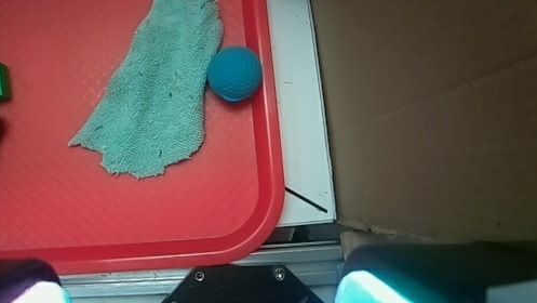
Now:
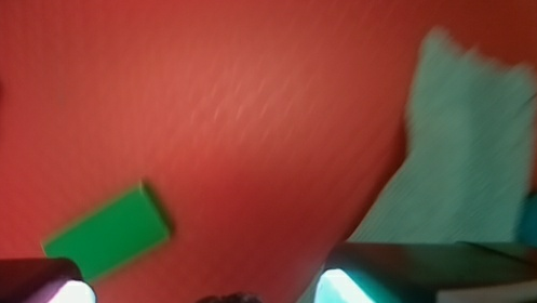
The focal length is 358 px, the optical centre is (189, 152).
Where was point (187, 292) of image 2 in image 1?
[18, 126]
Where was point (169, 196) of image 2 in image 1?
[12, 68]
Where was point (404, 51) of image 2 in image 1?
out of view
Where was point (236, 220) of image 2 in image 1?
[49, 80]
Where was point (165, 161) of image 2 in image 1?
[12, 48]
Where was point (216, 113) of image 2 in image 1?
[43, 20]
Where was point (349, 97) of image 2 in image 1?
[116, 11]
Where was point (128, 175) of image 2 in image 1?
out of view
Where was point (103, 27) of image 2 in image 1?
out of view
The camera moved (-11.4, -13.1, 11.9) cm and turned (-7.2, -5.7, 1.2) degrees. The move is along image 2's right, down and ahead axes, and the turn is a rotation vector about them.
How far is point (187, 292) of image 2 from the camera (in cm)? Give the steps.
Same point in image 1: (18, 126)
Lens distortion: small
Corrected for the turn = (18, 126) rotated by (7.2, 5.7, -1.2) degrees = (57, 85)
Shift in y = 85 − 292 = -207 px
Pixels from centre = 85 − 152 = -67 px
Depth = (focal length × move down − pixels from centre × move ahead) / shift = (358 × (-13.1) − (-67) × 11.9) / (-207) = (-4689.8 − (-797.3)) / (-207) = -3892.5 / (-207) = 18.8 cm
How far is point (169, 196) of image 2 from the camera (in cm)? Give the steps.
Same point in image 1: (12, 68)
Lens distortion: small
Corrected for the turn = (12, 68) rotated by (7.2, 5.7, -1.2) degrees = (47, 27)
Shift in y = 27 − 196 = -169 px
Pixels from centre = 27 − 152 = -125 px
Depth = (focal length × move down − pixels from centre × move ahead) / shift = (358 × (-13.1) − (-125) × 11.9) / (-169) = (-4689.8 − (-1487.5)) / (-169) = -3202.3 / (-169) = 18.9 cm
